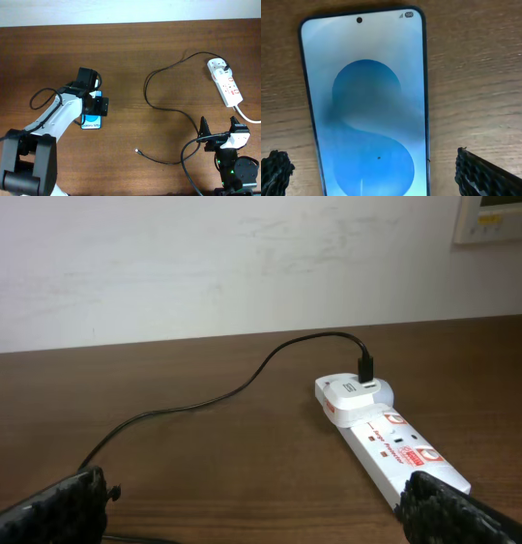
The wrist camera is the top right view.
Tell me the distance from the camera to the glossy rectangular phone at <365, 98>. I need it in mm.
About 114 millimeters
wrist camera: gripper needs up or down to point at the glossy rectangular phone at <365, 98>?
Up
What is the lateral distance, with direction, from the gripper tips to the glossy rectangular phone at <365, 98>? I need it in mm.
Left: 5 millimeters
